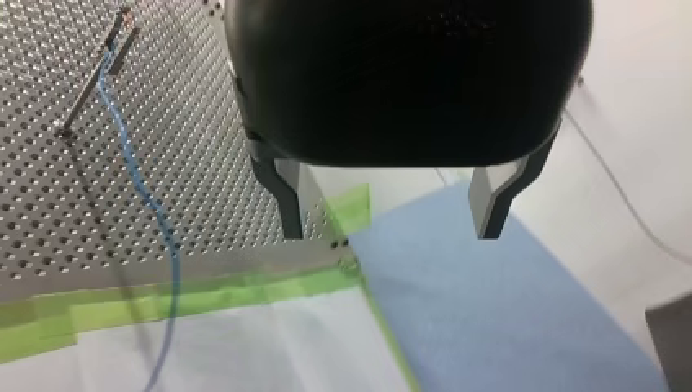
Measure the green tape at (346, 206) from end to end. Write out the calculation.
Real size ≈ 6.7 cm
Endpoints: (345, 193), (360, 229)
Size in the image = √((360 − 345)² + (229 − 193)²) = 39 px
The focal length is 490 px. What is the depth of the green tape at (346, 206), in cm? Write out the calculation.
Depth = focal length × real size / size in the image = 490 × 6.7 / 39 = 84.2 cm
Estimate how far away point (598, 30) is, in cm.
112.4
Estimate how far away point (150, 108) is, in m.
0.670
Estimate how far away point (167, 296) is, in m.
0.528
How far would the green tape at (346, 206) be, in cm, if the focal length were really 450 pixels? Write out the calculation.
Depth = focal length × real size / size in the image = 450 × 6.7 / 39 = 77.3 cm
